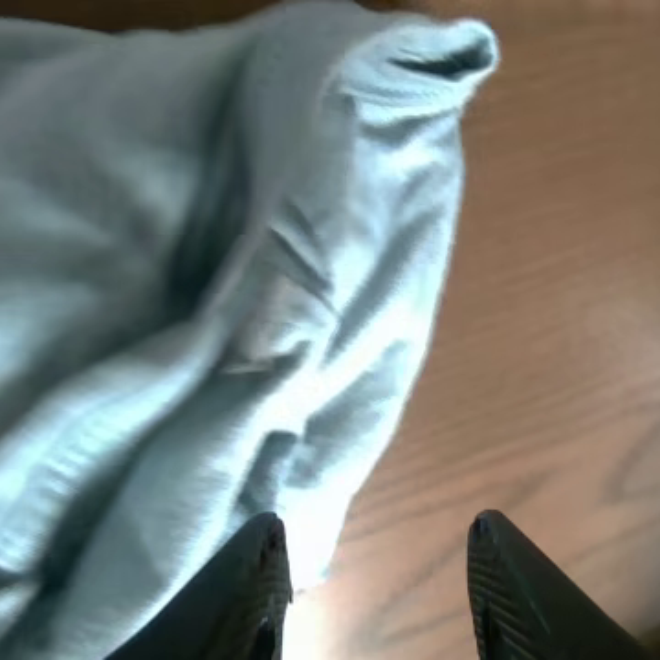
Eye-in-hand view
| TCP to the cloth at (123, 222) along tool axis (centimeters) | 7 |
| the cloth at (123, 222) lateral side | left |
| the cloth at (123, 222) up/down from approach axis (gripper frame) (centimeters) | up 3 |
